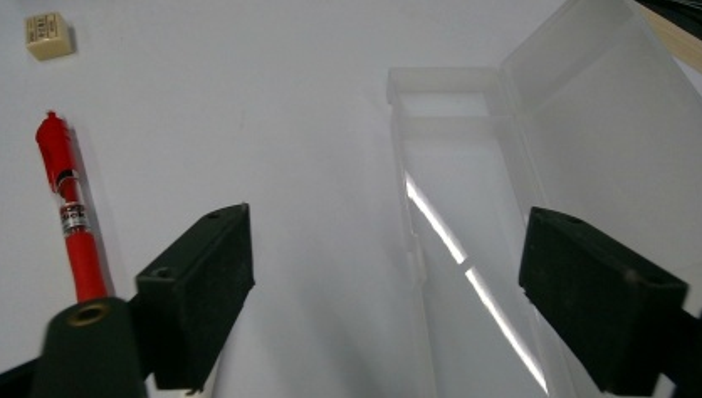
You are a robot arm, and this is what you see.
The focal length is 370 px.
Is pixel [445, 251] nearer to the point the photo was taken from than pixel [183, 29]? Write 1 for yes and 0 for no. 1
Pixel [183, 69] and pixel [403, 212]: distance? My estimate is 18.3 cm.
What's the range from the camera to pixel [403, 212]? I'd estimate 20.3 cm.
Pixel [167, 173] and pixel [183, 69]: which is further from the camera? That would be pixel [183, 69].
